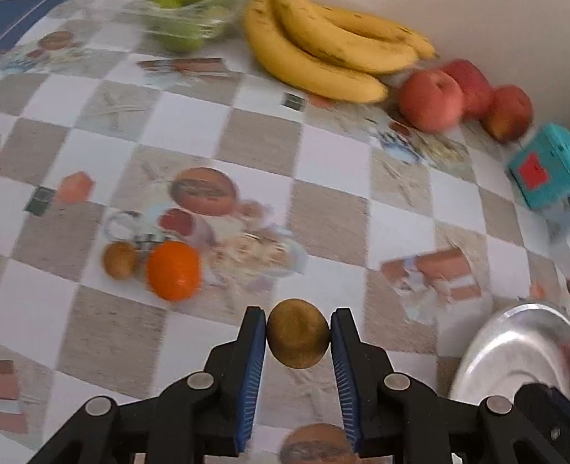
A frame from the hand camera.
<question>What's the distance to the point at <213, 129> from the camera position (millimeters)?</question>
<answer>278</answer>
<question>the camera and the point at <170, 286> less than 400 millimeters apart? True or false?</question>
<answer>True.</answer>
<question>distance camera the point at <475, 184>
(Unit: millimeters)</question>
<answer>329</answer>
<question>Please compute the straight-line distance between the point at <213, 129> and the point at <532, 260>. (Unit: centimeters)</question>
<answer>35.7</answer>
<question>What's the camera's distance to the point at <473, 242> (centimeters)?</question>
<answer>29.1</answer>
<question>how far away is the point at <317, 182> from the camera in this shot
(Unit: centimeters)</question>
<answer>27.7</answer>
